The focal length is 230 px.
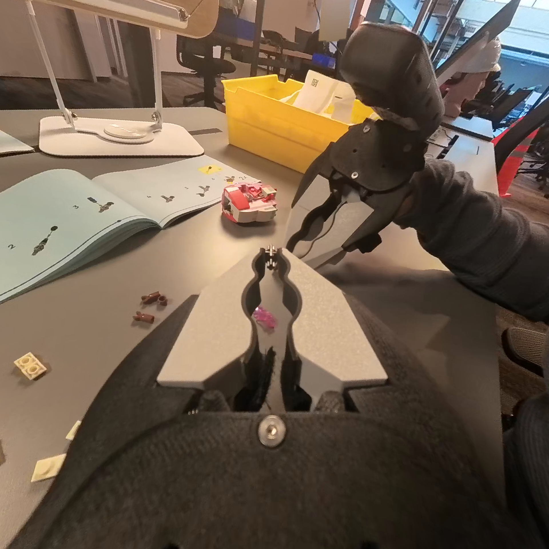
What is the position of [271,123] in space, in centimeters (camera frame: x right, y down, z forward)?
(-0.5, -26.8, 41.0)

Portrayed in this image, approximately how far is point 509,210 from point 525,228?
0.023m

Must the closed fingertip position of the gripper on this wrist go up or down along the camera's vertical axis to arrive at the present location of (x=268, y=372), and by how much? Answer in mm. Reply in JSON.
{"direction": "down", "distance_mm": 87}

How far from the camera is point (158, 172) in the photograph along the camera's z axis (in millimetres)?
333

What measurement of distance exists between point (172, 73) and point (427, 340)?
5662 mm

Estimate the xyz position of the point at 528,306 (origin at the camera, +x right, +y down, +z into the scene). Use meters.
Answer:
(0.281, 0.035, 0.254)

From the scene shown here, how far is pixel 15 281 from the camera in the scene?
0.175 m

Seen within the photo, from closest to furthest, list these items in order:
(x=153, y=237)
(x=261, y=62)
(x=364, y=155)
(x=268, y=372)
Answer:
(x=268, y=372)
(x=364, y=155)
(x=153, y=237)
(x=261, y=62)

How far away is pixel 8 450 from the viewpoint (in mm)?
115

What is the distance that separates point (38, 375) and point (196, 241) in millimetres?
159

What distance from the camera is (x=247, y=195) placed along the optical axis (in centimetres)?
29.0

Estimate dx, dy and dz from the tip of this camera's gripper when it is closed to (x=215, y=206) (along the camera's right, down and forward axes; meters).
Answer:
(-0.079, -0.076, 0.155)

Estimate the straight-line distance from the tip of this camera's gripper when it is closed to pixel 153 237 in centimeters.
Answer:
15.8

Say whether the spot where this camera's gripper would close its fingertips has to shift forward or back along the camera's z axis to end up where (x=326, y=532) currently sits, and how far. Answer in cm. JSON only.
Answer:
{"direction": "back", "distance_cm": 11.4}

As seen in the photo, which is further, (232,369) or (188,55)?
(188,55)

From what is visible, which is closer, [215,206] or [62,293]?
[62,293]

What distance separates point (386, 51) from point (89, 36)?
4443 millimetres

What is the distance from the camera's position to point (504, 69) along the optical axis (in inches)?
151.36

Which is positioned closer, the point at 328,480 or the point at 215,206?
the point at 328,480

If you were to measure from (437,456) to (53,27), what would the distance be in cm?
446.8

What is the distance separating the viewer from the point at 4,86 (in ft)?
7.467

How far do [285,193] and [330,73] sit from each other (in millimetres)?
3268

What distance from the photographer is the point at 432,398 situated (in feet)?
0.198

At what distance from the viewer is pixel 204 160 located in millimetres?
398

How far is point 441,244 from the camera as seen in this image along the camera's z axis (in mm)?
251

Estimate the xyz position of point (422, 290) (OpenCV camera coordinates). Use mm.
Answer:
(174, 18, 272)

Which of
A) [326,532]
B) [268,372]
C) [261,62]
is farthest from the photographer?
[261,62]
